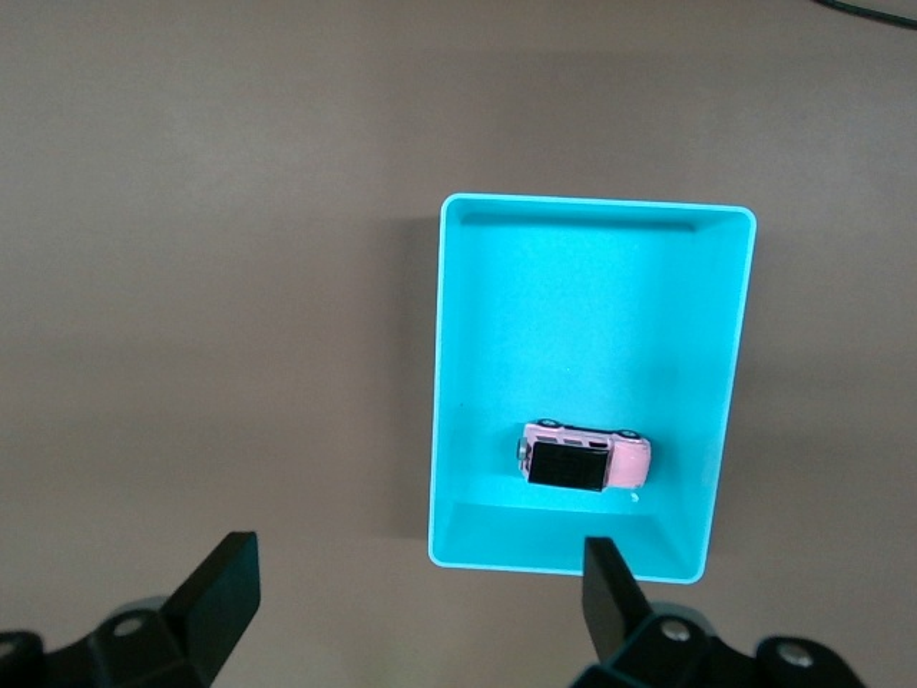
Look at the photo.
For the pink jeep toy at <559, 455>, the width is 2.2in.
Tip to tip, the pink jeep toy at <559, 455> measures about 5.0in.
